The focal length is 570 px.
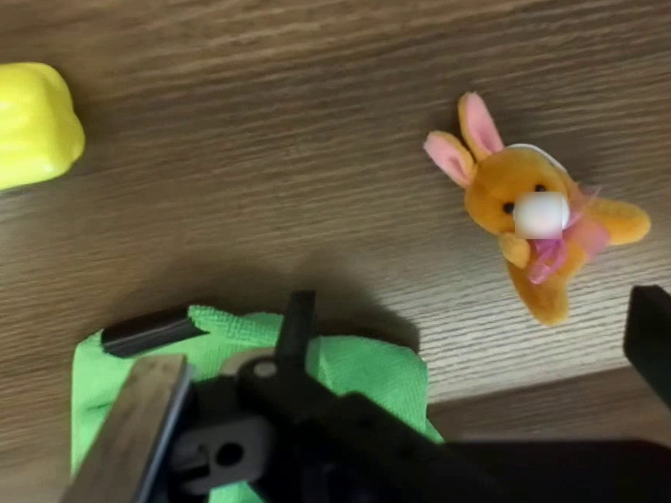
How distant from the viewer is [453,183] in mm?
229

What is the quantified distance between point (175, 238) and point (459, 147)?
0.123 metres

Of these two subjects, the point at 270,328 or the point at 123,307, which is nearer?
the point at 270,328

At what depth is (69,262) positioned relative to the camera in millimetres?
255

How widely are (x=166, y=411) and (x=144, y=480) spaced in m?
0.016

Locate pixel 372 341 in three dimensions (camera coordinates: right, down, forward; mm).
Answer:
(17, 40, 252)

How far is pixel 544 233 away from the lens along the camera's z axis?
0.197 metres

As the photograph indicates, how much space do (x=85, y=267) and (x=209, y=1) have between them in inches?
4.94

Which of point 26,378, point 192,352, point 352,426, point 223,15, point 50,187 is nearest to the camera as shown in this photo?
point 352,426

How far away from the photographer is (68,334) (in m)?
0.274

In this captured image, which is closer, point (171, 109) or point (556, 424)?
point (171, 109)

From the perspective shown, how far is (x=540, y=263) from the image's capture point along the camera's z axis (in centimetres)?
20.0

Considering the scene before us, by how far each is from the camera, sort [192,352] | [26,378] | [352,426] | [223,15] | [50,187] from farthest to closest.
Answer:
[26,378] > [192,352] > [50,187] > [223,15] > [352,426]

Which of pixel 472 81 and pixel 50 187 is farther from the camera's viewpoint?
pixel 50 187

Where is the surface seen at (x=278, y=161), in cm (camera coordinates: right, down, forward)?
(-2.2, -3.5, 22.7)

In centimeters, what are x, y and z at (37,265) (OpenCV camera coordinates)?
(-12.7, 0.6, 25.6)

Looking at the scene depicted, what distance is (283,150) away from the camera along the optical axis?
22.5 cm

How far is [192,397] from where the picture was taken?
10.8 centimetres

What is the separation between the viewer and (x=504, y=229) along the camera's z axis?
20.6 centimetres

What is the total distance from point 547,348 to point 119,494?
0.229 meters

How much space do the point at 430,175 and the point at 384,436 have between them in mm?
155

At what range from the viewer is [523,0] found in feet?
0.642

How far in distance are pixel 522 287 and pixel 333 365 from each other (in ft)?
0.266
